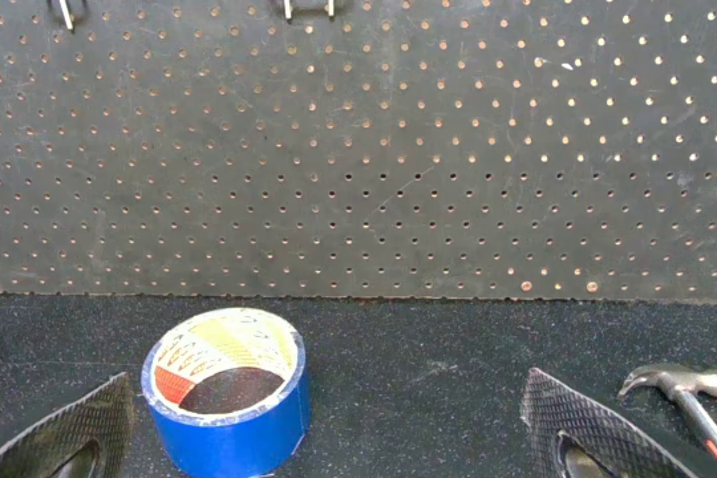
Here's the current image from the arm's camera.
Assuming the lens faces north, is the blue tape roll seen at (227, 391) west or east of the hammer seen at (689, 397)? West.
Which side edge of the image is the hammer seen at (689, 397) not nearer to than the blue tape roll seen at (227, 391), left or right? Left.
